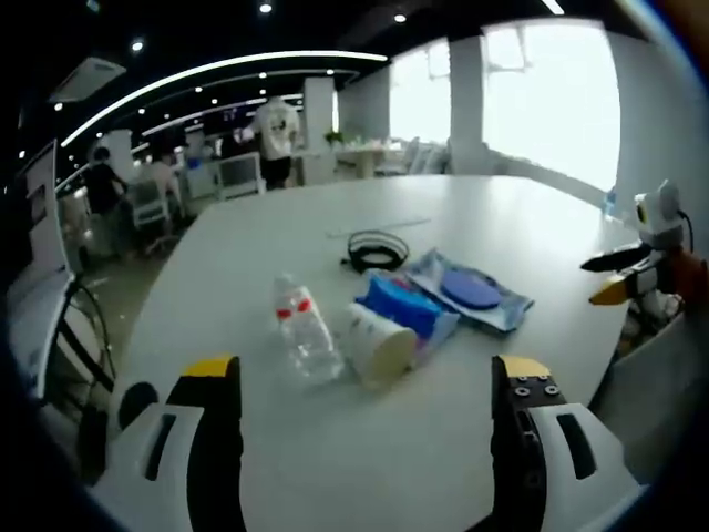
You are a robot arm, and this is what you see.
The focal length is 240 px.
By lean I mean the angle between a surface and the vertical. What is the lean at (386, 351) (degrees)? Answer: roughly 9°
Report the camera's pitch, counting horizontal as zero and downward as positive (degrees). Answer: roughly 32°
